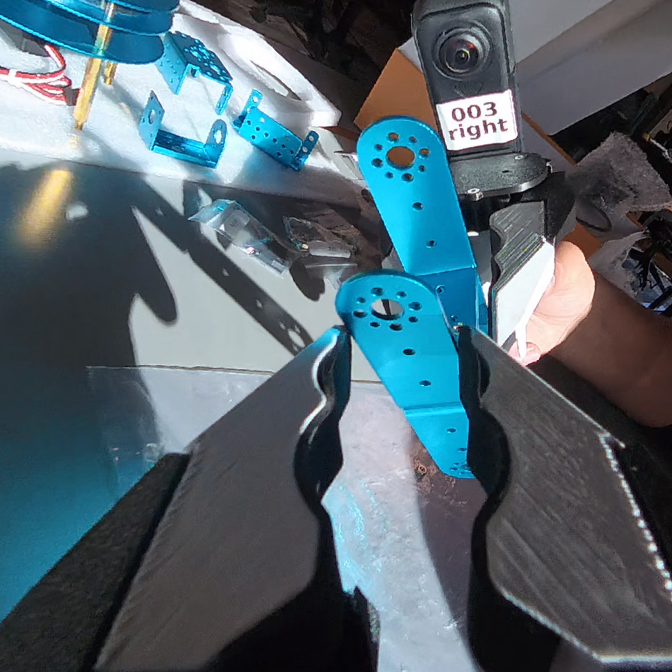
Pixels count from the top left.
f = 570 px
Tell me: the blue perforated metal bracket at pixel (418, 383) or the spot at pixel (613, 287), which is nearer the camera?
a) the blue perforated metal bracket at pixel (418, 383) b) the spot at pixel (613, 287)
a
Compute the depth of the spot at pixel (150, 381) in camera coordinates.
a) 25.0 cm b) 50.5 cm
a
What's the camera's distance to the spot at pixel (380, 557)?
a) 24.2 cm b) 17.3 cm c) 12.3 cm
a
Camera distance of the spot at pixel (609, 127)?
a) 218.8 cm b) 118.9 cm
a
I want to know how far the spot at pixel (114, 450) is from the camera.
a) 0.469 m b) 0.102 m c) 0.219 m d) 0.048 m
c
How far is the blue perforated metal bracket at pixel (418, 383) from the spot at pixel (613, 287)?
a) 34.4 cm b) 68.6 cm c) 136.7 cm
a
